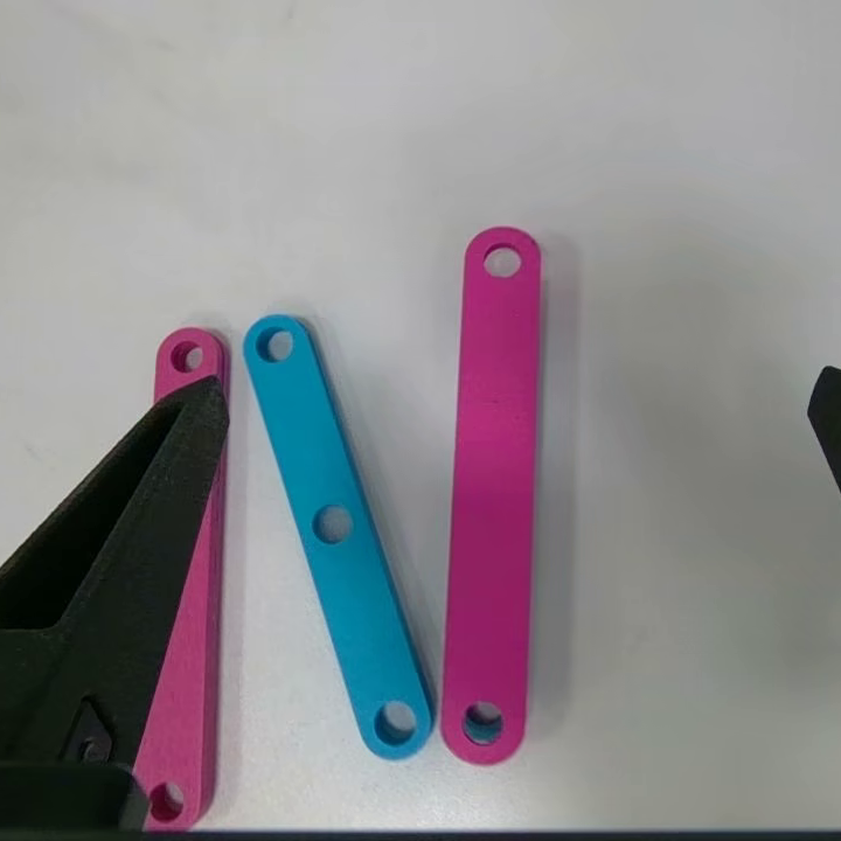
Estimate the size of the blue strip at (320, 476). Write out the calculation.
Real span ≈ 11.6 cm
Edge pixels: (271, 315), (407, 755)
Span in pixels = √((407 − 271)² + (755 − 315)²) = 461 px
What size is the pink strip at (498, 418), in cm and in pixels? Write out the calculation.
Real span ≈ 13.0 cm
Edge pixels: (480, 763), (508, 228)
Span in pixels = √((508 − 480)² + (763 − 228)²) = 536 px
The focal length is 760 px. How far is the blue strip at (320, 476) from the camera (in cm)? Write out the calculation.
Depth = focal length × real span / span in pixels = 760 × 11.6 / 461 = 19.1 cm
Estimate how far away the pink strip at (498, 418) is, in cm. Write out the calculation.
Depth = focal length × real span / span in pixels = 760 × 13.0 / 536 = 18.4 cm
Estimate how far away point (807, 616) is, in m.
0.180
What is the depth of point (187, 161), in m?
0.224
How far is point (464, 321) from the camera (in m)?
0.193
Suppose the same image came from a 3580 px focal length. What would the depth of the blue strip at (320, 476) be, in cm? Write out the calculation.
Depth = focal length × real span / span in pixels = 3580 × 11.6 / 461 = 90.1 cm
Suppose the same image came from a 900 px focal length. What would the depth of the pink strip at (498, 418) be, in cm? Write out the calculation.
Depth = focal length × real span / span in pixels = 900 × 13.0 / 536 = 21.8 cm
